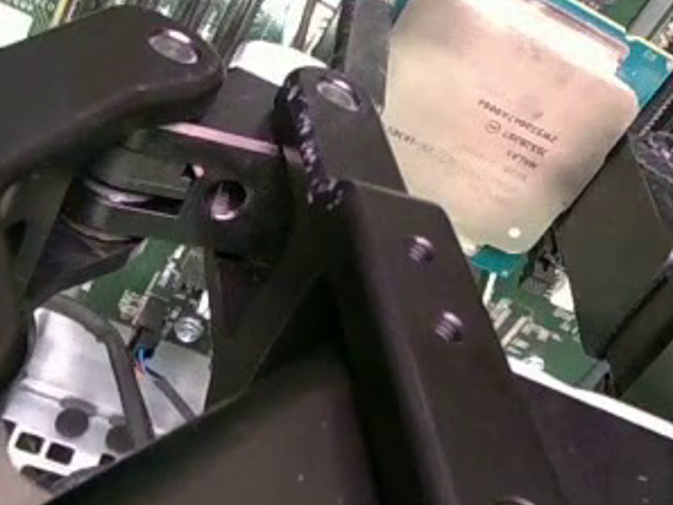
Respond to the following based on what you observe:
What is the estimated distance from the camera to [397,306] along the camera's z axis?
77mm

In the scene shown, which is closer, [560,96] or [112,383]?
[560,96]

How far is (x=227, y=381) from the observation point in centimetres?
10.3

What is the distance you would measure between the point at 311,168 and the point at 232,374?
2.5 cm

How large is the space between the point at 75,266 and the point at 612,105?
0.085m

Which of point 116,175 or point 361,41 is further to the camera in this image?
point 361,41

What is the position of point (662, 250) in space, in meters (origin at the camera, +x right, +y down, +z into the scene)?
(0.046, 0.000, 0.124)

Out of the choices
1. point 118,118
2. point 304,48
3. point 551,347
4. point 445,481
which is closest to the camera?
point 445,481

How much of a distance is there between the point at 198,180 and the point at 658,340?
6.4 cm

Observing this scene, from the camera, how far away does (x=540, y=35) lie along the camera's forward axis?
0.134 metres

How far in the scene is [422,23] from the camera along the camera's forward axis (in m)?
0.134

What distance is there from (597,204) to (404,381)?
0.279ft

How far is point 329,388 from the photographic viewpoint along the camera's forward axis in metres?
0.077

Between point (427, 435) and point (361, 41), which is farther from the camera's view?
point (361, 41)

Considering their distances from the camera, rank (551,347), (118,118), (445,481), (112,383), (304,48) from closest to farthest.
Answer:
1. (445,481)
2. (118,118)
3. (304,48)
4. (551,347)
5. (112,383)

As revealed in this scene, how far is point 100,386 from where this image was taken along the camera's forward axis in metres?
0.306

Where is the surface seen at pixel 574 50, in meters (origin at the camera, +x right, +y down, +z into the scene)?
(0.037, -0.031, 0.135)

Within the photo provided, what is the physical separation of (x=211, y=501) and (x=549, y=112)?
97 mm

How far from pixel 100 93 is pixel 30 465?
23.6cm

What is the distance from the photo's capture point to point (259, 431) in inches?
2.76

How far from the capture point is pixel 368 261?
0.081 metres

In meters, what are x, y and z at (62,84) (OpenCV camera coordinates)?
(-0.027, -0.017, 0.090)

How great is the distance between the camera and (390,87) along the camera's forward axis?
5.56 inches
